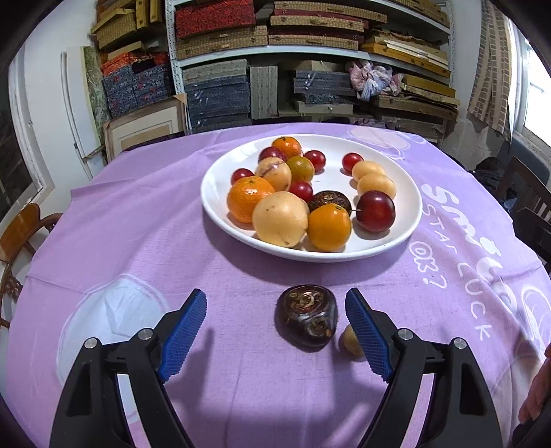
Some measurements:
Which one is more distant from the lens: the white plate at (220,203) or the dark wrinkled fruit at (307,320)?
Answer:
the white plate
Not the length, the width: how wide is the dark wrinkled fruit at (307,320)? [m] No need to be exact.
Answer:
about 0.04 meters
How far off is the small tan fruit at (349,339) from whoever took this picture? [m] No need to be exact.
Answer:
about 0.12 meters
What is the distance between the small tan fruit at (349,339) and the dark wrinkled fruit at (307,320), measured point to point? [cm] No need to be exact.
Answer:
about 3 centimeters
